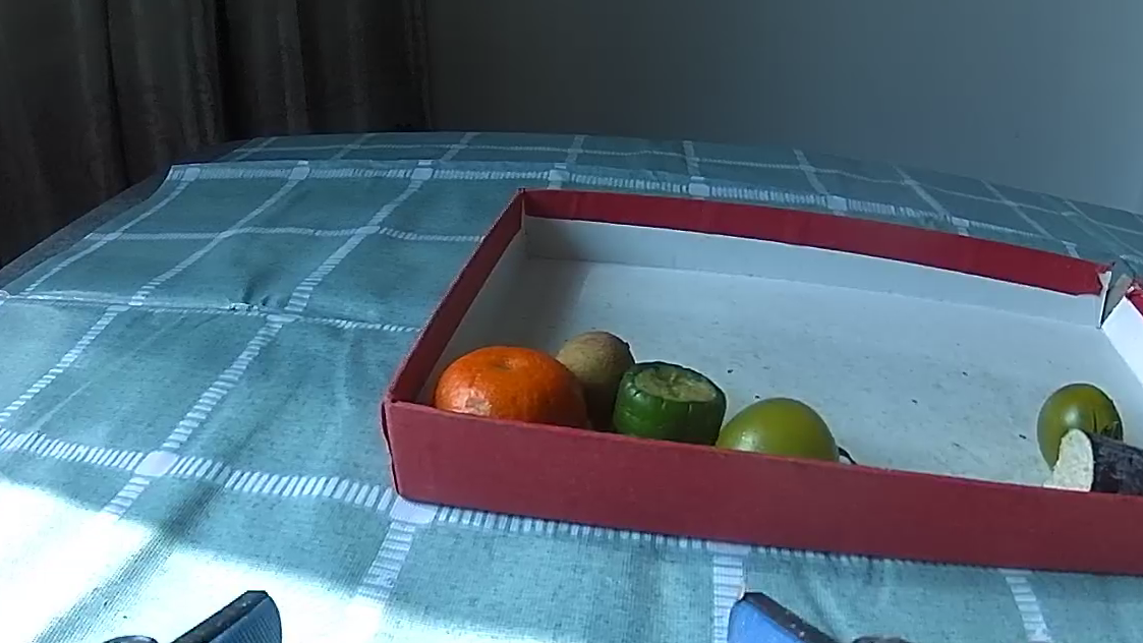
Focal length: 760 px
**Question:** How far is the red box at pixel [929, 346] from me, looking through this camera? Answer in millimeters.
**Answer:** 286

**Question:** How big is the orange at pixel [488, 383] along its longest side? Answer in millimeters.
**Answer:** 40

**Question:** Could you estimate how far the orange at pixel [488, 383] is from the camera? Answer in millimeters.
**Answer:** 207

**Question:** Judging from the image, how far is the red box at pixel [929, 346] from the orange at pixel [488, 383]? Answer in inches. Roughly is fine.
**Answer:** 8

